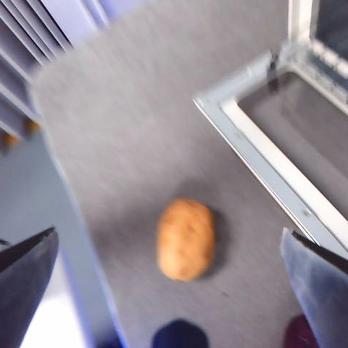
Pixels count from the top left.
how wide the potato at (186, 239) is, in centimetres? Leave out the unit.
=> 6.9
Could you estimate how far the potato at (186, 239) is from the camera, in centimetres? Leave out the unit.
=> 35.2
